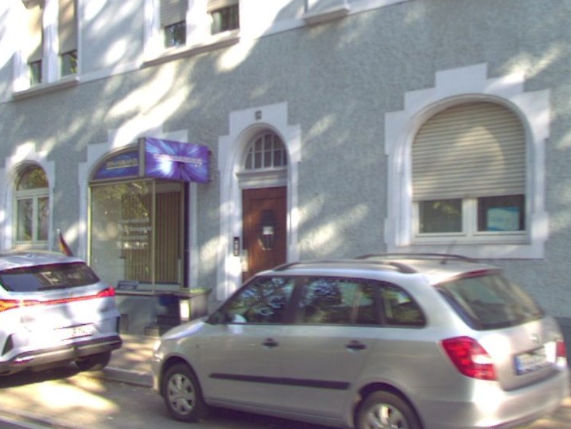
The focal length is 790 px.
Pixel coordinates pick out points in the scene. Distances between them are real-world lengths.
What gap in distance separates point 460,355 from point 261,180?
24.9ft

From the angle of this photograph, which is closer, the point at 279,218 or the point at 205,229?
the point at 279,218

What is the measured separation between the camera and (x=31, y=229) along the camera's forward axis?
56.8ft

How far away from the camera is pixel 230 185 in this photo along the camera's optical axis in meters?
12.9

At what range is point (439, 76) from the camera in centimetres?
1030

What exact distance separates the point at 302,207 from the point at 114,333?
3464mm

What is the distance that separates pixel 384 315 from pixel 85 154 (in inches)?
429

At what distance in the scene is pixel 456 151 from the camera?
33.9ft

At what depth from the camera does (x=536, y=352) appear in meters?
5.80

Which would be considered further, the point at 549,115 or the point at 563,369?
the point at 549,115

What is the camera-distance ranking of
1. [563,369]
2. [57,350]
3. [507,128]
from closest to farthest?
[563,369], [57,350], [507,128]

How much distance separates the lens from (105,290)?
32.5 feet

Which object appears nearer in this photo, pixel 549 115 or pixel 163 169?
pixel 549 115

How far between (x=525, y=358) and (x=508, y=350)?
258mm

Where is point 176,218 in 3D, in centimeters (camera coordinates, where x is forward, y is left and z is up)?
(1502, 206, -7)

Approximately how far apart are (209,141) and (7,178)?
22.1 feet

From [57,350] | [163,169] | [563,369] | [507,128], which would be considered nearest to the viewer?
[563,369]

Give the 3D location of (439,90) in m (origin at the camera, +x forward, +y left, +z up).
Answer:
(10.26, -2.02, 1.56)

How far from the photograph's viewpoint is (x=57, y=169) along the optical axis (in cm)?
1630

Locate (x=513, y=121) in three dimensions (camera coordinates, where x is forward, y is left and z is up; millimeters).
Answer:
(9847, -2850, 1127)

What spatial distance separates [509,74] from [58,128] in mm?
10055

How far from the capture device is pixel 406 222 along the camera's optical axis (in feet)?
35.1

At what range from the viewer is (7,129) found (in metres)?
17.8
